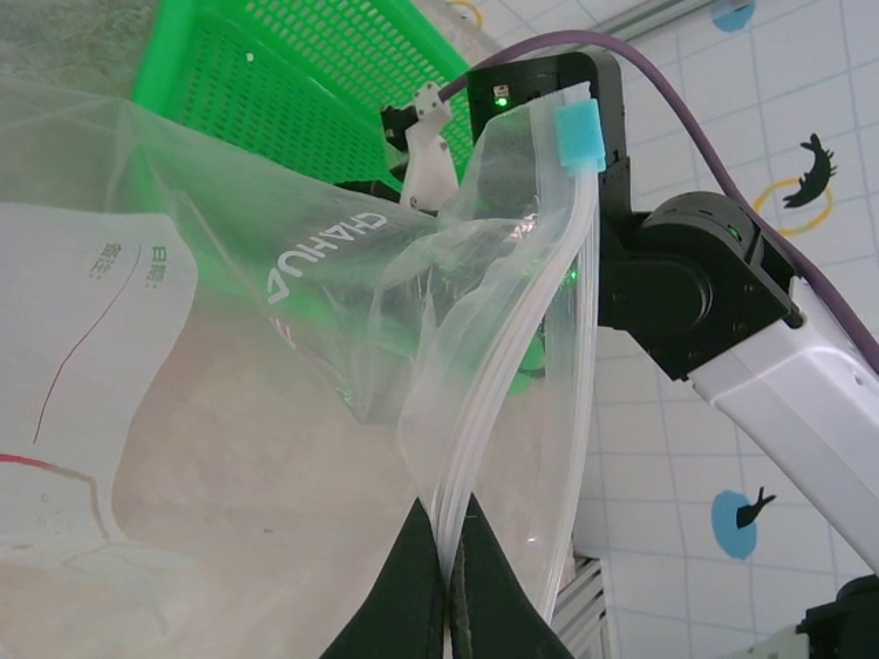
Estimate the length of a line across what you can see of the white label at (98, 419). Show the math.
True size ≈ 19.6 cm
Opposite edges: (98, 214), (98, 577)
Size in the image = 577 - 214 = 363 px
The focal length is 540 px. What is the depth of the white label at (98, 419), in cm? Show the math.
Depth = focal length * true size / size in the image = 540 * 19.6 / 363 = 29.2 cm
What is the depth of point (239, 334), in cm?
36.1
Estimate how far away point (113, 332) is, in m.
0.296
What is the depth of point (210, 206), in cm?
32.8
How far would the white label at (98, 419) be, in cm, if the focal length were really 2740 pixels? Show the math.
Depth = focal length * true size / size in the image = 2740 * 19.6 / 363 = 147.9 cm
